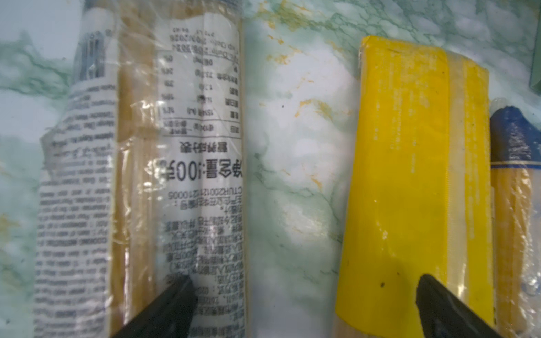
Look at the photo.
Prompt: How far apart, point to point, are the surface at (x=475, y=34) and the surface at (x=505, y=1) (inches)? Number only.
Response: 2

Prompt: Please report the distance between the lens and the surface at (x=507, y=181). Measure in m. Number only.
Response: 0.11

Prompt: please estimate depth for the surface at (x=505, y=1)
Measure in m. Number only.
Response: 0.15

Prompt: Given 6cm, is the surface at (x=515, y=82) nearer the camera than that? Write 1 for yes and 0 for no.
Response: 0

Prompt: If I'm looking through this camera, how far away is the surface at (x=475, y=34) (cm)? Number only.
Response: 14

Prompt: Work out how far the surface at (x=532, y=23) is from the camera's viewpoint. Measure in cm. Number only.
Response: 15

